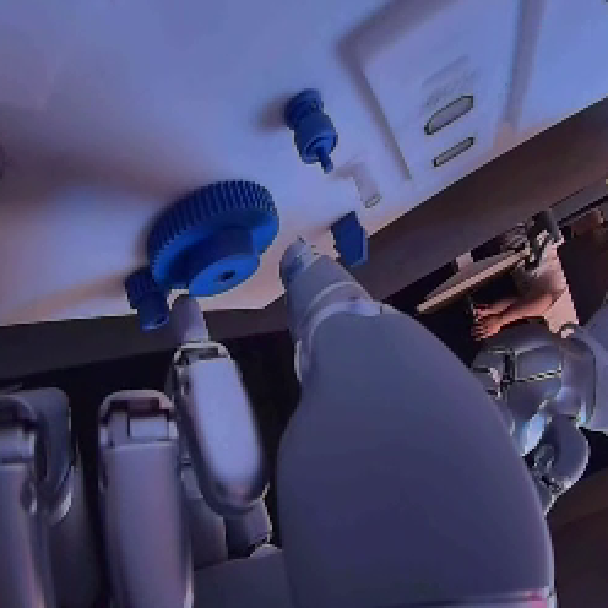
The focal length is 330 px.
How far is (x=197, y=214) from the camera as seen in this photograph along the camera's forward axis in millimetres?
120

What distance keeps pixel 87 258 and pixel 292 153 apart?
9.2 centimetres

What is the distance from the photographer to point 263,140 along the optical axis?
0.116 m

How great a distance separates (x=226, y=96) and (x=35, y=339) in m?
0.182

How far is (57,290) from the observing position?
126 mm

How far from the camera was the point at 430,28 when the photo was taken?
0.277 feet

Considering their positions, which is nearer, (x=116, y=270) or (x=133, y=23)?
(x=133, y=23)

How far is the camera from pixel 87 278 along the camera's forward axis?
132 mm

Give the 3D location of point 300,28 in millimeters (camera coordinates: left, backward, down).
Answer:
(0, -80, -60)

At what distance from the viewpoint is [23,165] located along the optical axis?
68mm

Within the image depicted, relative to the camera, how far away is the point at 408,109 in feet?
0.387

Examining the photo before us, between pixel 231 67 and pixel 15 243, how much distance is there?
8.6 cm

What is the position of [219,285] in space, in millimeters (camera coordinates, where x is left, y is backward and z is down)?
(40, -153, -7)

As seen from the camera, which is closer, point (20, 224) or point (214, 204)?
point (20, 224)

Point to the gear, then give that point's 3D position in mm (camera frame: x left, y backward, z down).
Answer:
[214, 229], at (35, -128, -24)

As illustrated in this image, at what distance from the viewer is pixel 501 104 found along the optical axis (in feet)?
0.473

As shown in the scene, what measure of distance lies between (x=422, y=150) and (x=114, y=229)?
139 millimetres

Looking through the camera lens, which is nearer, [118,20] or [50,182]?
[118,20]
